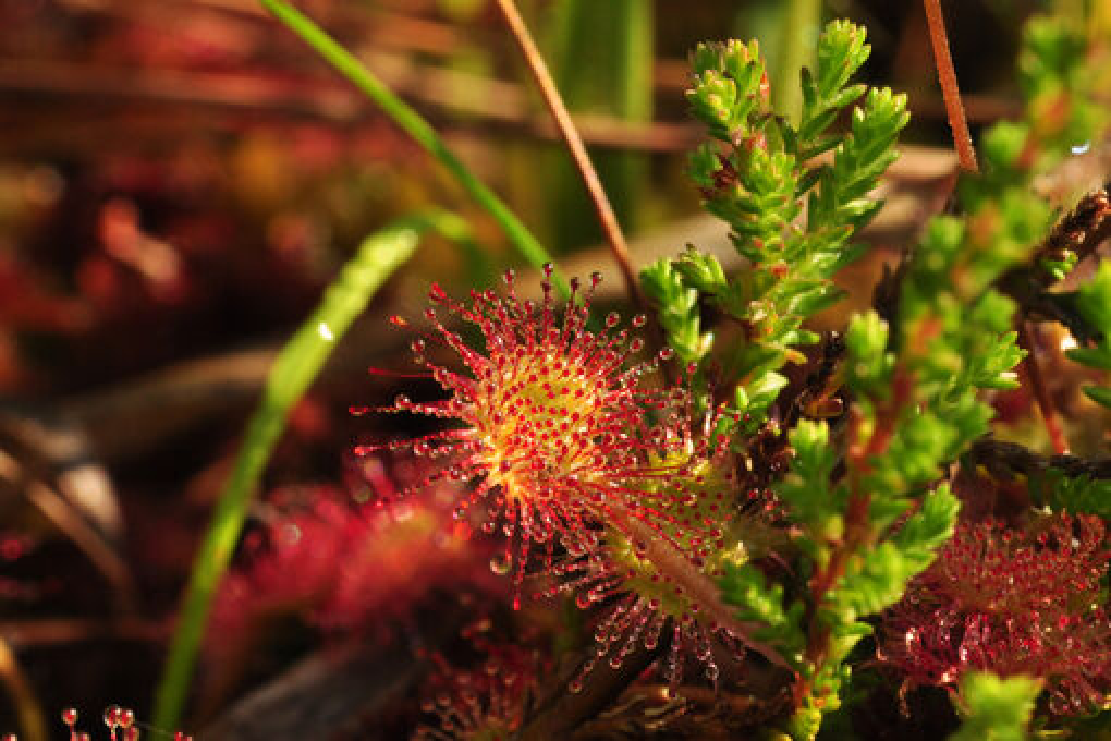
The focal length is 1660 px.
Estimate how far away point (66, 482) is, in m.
0.146
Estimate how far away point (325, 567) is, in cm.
12.9
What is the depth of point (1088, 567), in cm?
8.9
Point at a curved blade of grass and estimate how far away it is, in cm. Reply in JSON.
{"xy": [273, 426], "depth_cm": 12.0}
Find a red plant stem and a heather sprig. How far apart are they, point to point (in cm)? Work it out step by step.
Red plant stem: pixel (1042, 391), depth: about 10.0 cm
Heather sprig: pixel (774, 205), depth: about 8.6 cm
Difference across the image: about 2.0 cm
Depth difference = 10.0 - 8.6 = 1.4 cm
Straight-line distance = sqrt(difference across the image^2 + depth difference^2) = sqrt(2.0^2 + 1.4^2) = 2.4 cm
